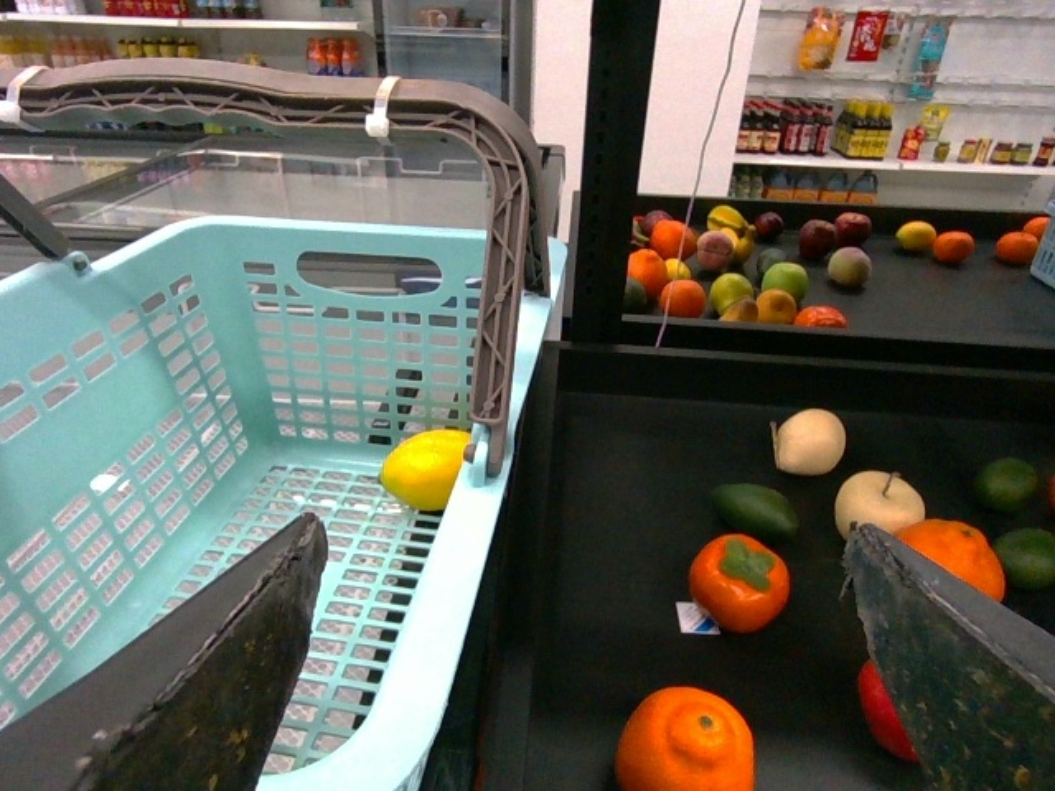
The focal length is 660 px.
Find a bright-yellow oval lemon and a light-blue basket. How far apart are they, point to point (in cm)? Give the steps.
Bright-yellow oval lemon: at (426, 468), depth ≈ 45.1 cm
Light-blue basket: at (198, 412), depth ≈ 46.2 cm
Difference in the image plane ≈ 16.7 cm
Depth difference = 46.2 - 45.1 = 1.1 cm
Total distance = √(difference in the image plane² + depth difference²) = √(16.7² + 1.1²) = 16.7 cm
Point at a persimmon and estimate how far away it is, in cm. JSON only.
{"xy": [739, 580], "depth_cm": 57.2}
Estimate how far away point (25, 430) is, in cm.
33.0
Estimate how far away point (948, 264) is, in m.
1.481
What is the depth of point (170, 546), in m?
0.425
